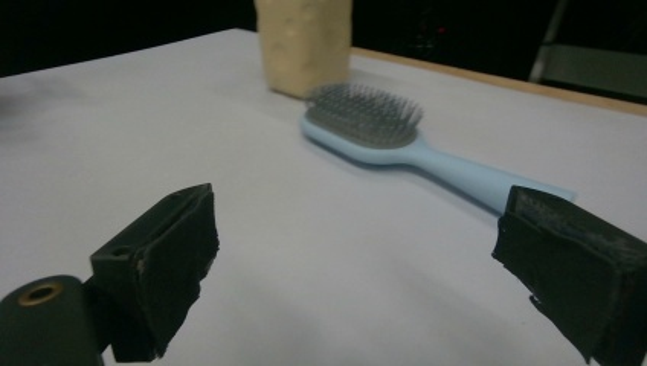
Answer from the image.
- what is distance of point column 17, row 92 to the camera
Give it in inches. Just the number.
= 16.2
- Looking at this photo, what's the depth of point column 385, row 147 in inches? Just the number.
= 9.8
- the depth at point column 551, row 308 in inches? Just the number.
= 2.9
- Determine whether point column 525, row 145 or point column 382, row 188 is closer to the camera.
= point column 382, row 188
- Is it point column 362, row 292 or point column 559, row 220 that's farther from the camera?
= point column 362, row 292
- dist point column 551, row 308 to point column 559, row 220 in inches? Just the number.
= 0.8
